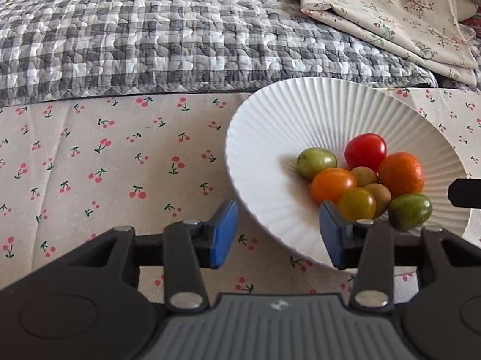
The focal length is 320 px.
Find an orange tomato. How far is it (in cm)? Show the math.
Location: (332, 184)
Endpoints: (312, 198), (349, 171)
Size in the image = sqrt((349 - 312)^2 + (198 - 171)^2) = 46 px
Actual size ≈ 3.4 cm
Distance from the camera = focal length * actual size / size in the image = 320 * 3.4 / 46 = 23.7 cm
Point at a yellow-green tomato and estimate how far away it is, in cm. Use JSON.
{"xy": [356, 204], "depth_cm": 20.8}
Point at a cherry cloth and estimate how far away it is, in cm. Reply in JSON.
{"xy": [72, 171], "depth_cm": 22.8}
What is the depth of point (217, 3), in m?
0.383
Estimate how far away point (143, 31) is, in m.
0.316
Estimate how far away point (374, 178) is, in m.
0.244
